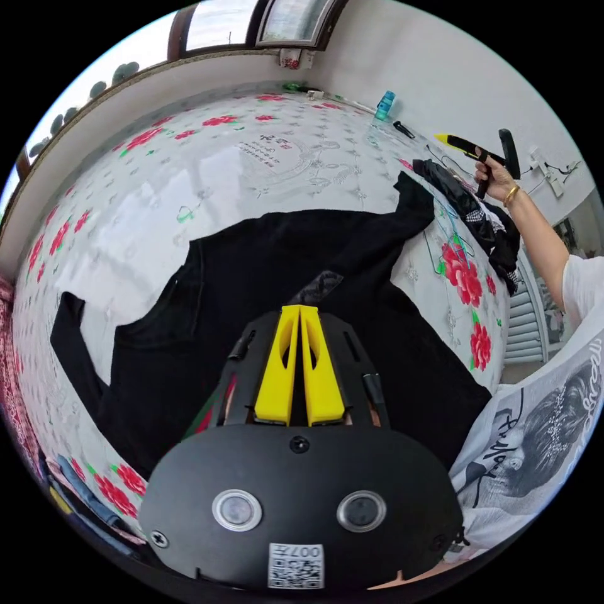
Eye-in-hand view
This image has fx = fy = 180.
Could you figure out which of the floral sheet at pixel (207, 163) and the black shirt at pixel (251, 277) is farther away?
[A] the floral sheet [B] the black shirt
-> A
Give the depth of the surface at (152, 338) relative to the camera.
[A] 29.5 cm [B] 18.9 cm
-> B
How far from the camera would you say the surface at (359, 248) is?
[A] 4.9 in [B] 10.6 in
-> B
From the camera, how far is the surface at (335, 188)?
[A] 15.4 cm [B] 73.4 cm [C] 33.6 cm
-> C
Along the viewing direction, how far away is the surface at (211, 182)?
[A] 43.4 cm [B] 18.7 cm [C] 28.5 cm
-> C
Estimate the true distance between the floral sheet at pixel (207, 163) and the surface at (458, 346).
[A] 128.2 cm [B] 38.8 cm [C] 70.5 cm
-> C
